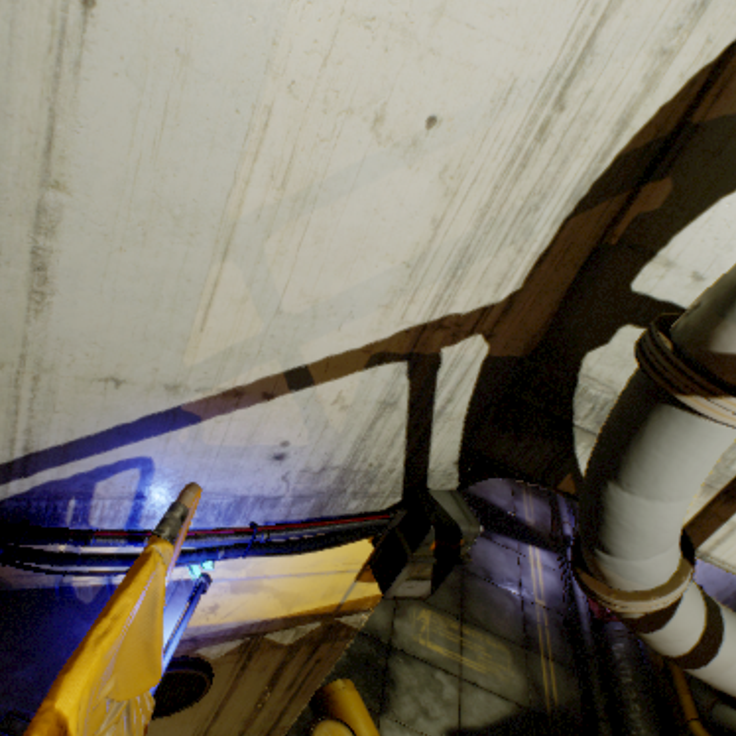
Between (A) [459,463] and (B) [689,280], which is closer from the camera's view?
(B) [689,280]

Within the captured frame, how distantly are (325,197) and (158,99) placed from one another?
801 mm

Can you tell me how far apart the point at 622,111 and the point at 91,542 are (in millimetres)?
3456

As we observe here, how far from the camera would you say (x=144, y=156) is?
235cm

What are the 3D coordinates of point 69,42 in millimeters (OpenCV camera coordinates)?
(-978, -1053, 2044)

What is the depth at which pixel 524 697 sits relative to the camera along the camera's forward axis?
12.3 metres

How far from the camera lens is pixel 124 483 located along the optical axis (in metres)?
3.27

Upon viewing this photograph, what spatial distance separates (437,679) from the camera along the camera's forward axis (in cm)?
1167

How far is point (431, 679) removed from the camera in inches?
457

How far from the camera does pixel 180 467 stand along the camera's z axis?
3.37m

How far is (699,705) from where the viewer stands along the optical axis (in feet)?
38.2

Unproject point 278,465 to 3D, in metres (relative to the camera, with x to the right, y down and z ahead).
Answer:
(-0.55, 0.59, 3.70)

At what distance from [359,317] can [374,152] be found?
2.71 feet

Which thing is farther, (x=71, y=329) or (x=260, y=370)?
(x=260, y=370)

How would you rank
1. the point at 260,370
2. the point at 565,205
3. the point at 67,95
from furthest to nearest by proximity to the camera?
1. the point at 565,205
2. the point at 260,370
3. the point at 67,95

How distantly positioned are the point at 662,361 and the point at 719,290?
1.12ft

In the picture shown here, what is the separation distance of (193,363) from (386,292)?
3.37 feet

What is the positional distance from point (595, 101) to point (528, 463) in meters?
2.23

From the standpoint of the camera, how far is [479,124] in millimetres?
2916

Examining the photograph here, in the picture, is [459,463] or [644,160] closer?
[644,160]

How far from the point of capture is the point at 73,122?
2.18 metres

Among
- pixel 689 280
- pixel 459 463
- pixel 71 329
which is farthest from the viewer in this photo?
pixel 459 463

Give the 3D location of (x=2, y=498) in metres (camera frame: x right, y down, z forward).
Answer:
(-1.88, 0.67, 2.97)
